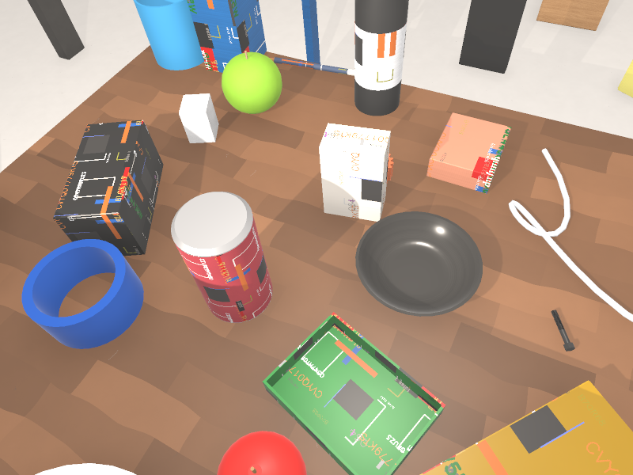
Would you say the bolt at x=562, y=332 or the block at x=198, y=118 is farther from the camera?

The block

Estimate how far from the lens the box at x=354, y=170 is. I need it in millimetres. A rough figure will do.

About 461 mm

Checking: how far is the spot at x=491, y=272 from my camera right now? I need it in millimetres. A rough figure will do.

About 469 mm

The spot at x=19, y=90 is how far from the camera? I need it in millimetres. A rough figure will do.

About 2101 mm

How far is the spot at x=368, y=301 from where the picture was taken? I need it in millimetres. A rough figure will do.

About 460 mm

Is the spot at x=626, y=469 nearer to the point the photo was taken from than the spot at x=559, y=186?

Yes

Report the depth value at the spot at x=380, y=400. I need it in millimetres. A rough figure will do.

About 400 mm

